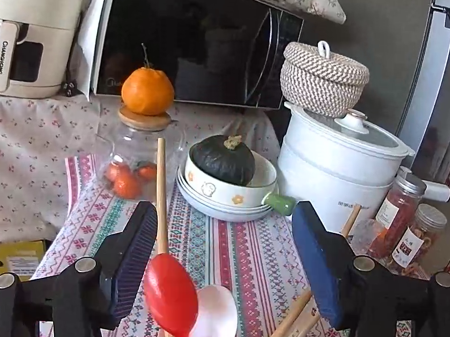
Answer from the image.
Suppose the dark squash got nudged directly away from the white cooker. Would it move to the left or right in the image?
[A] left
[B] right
[A]
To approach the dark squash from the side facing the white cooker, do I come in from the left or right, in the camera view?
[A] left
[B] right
[B]
